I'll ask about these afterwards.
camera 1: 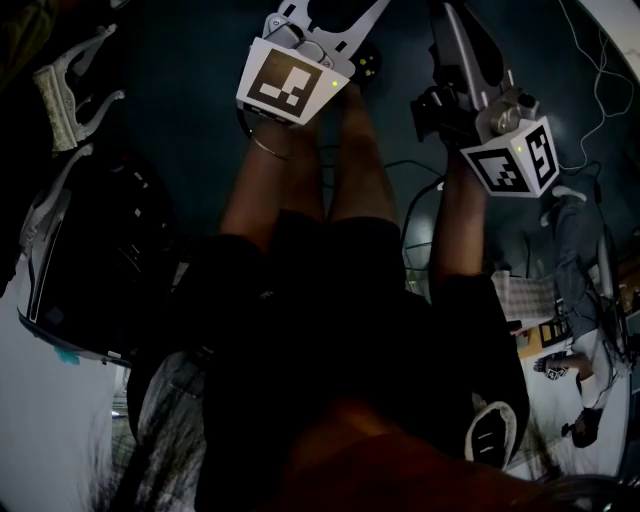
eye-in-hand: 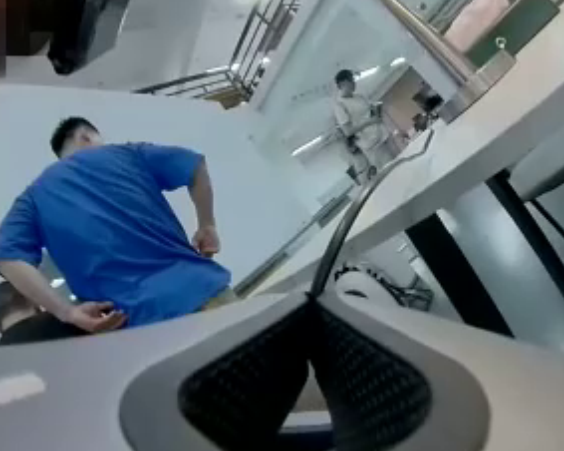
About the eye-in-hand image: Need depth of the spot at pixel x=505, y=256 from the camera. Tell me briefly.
The depth of the spot at pixel x=505, y=256 is 1.27 m.
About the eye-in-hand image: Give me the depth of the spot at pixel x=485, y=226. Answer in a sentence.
The spot at pixel x=485, y=226 has a depth from the camera of 1.68 m.
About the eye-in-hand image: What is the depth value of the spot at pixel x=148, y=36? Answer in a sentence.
Looking through the camera, the spot at pixel x=148, y=36 is about 5.28 m away.
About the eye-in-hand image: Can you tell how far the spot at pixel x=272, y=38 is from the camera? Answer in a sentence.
Measured from the camera, the spot at pixel x=272, y=38 is 4.21 m away.
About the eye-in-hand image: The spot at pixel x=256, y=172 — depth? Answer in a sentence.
The camera is separated from the spot at pixel x=256, y=172 by 2.38 m.
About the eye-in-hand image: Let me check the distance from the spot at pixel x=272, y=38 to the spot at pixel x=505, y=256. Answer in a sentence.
A string stretched from the spot at pixel x=272, y=38 to the spot at pixel x=505, y=256 would measure 4.48 m.
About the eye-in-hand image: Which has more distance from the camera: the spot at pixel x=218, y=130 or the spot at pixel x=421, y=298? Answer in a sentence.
Depth comparison of the spot at pixel x=421, y=298 and the spot at pixel x=218, y=130: the farther is the spot at pixel x=218, y=130.
